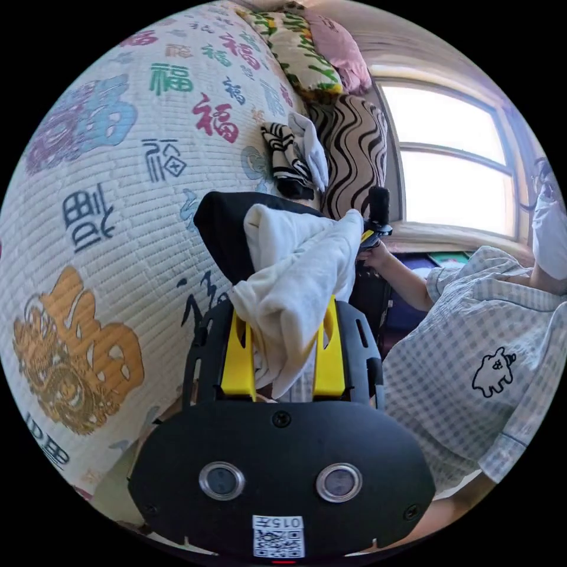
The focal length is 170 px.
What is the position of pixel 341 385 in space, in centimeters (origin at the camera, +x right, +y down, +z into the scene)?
(2.3, 4.1, 6.1)

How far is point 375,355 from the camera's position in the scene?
2.84 inches

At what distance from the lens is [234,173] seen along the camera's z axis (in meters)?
0.280

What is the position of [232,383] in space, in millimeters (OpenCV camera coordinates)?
(-23, 40, 62)

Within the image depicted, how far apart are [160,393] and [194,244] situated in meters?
0.225

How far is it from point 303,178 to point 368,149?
0.601 m

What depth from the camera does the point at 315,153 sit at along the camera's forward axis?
34.5cm

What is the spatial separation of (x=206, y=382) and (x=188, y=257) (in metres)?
0.212

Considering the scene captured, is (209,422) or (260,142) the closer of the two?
(209,422)

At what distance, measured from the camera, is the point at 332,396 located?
0.197 ft

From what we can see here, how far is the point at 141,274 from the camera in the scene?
0.504 ft

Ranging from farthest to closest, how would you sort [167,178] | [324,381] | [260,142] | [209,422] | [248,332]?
[260,142], [167,178], [248,332], [324,381], [209,422]

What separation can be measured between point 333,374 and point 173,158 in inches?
12.05

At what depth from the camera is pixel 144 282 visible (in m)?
0.158

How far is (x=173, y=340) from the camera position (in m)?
0.198

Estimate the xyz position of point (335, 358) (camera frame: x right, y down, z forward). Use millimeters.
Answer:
(23, 33, 72)

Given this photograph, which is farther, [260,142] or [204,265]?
[260,142]

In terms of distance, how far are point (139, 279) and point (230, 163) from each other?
27.0 centimetres

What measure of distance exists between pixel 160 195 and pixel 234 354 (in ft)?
0.746

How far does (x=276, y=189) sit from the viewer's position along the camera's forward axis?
0.429 meters

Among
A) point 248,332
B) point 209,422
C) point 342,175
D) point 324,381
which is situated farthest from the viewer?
point 342,175

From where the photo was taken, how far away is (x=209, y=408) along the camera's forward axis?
0.047 metres
